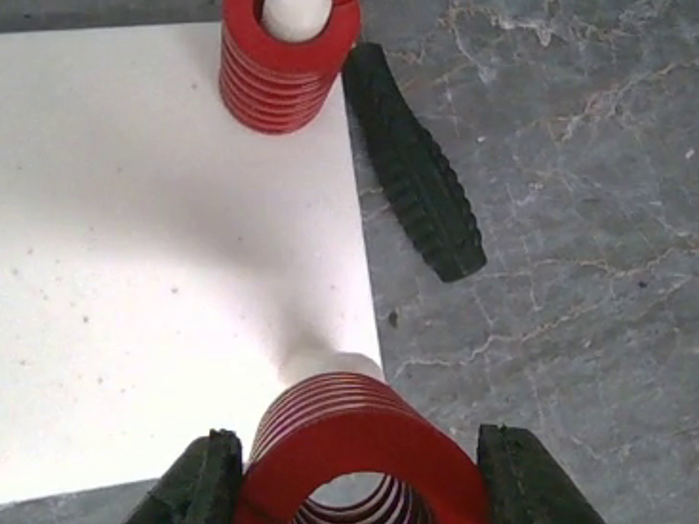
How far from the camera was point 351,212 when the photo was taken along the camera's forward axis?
0.210 m

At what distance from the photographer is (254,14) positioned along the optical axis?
15.8 cm

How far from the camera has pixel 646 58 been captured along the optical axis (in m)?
0.246

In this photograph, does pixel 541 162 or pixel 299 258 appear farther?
pixel 541 162

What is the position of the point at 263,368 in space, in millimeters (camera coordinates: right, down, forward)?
(-23, 29, 202)

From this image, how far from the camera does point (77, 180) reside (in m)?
0.199

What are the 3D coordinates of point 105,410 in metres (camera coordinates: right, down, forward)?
(-0.063, 0.038, 0.194)

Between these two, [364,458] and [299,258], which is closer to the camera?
[364,458]

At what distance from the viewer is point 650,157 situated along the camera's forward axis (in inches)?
9.51

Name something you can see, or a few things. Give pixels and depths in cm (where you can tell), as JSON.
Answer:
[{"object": "bare white peg", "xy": [324, 364]}, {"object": "black-handled screwdriver", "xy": [412, 183], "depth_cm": 21.7}]

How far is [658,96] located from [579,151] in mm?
36

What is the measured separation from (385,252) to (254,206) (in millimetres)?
43

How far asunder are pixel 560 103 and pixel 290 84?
4.27 inches

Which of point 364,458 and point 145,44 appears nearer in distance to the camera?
point 364,458

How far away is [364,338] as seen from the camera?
20.7 centimetres

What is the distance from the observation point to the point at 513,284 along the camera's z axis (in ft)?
0.750

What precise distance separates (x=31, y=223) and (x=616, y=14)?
0.195m

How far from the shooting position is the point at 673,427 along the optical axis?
23.1cm
